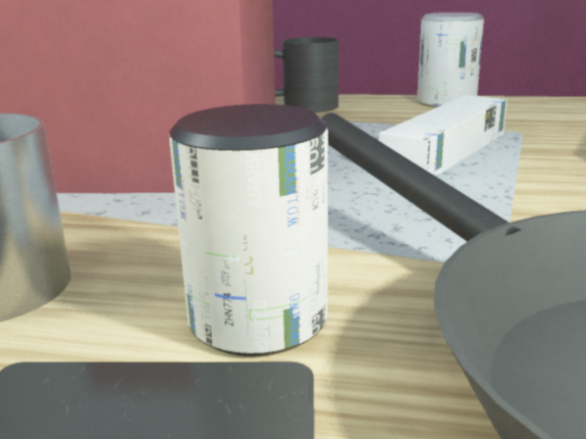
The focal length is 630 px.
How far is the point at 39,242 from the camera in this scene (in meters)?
0.348

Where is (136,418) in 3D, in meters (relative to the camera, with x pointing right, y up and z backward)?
(-0.063, -0.081, -0.254)

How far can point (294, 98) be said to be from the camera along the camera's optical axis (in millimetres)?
793

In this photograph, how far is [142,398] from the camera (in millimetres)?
266

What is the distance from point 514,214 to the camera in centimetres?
46.9

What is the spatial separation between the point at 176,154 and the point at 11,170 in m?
0.102

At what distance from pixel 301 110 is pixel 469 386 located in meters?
0.151

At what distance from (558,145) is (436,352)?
40.2 cm

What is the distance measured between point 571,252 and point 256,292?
178 mm

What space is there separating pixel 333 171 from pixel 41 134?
0.284 meters

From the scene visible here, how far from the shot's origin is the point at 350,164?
0.590 metres

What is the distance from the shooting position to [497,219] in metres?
0.343

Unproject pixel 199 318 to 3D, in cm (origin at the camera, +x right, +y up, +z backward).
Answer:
(-4.6, -4.9, -30.8)

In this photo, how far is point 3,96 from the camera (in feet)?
1.649

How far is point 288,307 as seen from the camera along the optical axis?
0.974 ft

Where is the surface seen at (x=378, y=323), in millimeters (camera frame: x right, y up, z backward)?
(45, -55, -333)

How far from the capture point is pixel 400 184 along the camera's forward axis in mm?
389
